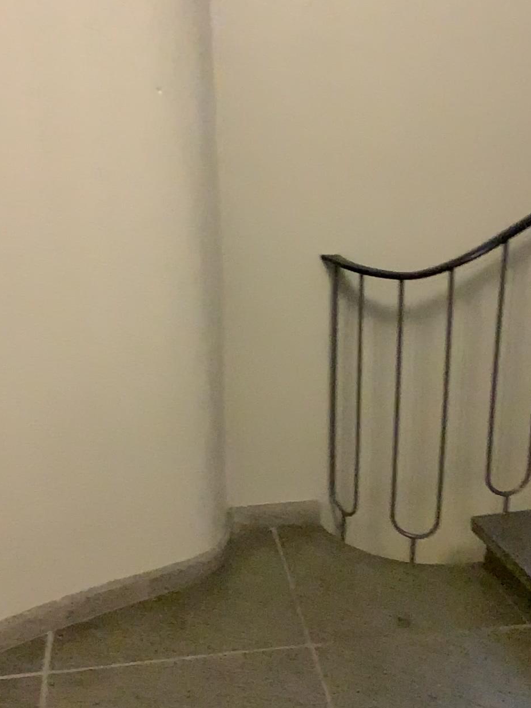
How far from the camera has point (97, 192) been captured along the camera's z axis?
7.36 feet

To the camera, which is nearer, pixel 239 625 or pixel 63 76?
pixel 63 76

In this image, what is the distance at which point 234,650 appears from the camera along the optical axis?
92.9 inches

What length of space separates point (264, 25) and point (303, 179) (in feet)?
1.47

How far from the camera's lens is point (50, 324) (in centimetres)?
227

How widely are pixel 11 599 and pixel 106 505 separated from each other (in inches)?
13.4

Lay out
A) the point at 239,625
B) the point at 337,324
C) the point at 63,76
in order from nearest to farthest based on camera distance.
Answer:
1. the point at 63,76
2. the point at 239,625
3. the point at 337,324

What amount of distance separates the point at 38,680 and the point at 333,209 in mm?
1542

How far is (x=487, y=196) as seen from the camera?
2810 millimetres

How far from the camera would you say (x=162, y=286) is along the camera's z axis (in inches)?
94.3

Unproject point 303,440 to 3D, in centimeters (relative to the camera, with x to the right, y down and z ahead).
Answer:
(12, 28, 296)

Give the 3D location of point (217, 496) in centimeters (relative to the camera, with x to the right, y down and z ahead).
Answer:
(-15, 45, 289)

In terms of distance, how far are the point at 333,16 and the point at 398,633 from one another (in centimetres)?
172

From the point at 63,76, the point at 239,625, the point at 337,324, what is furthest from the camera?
the point at 337,324

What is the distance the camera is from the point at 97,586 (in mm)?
2536

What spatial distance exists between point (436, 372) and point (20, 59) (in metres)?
1.60

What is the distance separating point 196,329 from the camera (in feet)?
8.23

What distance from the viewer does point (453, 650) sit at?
7.73 feet

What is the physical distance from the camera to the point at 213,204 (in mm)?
2674

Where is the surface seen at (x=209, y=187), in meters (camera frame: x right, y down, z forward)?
(-0.16, -0.48, 2.64)

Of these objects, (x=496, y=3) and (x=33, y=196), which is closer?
(x=33, y=196)

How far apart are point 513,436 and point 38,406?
163cm

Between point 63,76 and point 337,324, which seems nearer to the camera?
point 63,76
